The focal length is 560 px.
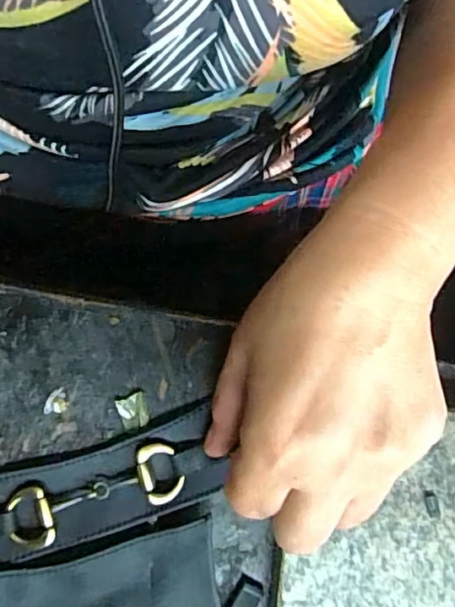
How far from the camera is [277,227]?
41.4 cm

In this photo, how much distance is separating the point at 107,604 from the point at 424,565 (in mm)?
139

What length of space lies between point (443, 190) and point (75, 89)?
0.573 feet

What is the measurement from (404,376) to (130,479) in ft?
0.424

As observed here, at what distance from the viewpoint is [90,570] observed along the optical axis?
25.9cm

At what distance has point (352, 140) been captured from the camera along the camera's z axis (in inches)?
13.68

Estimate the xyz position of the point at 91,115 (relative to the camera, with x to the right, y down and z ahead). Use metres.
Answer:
(-0.067, -0.094, 0.272)

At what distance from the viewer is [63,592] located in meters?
0.258

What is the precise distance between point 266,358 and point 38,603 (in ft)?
0.504

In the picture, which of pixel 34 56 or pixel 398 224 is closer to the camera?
pixel 398 224

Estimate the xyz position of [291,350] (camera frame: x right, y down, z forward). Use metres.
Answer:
(0.023, 0.016, 0.201)

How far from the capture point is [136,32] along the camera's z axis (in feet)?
0.735

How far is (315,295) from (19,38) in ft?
0.535

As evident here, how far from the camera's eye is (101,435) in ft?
0.864

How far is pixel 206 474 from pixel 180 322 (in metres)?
0.069

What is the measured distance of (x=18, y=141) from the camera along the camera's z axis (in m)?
0.298

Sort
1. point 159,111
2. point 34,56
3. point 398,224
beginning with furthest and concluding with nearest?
point 159,111 → point 34,56 → point 398,224

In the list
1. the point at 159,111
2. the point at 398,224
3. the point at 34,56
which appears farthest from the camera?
the point at 159,111

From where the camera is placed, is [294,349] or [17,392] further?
[17,392]

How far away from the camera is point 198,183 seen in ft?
1.033

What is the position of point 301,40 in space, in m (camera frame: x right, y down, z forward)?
(0.030, -0.106, 0.217)

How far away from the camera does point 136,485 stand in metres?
0.257
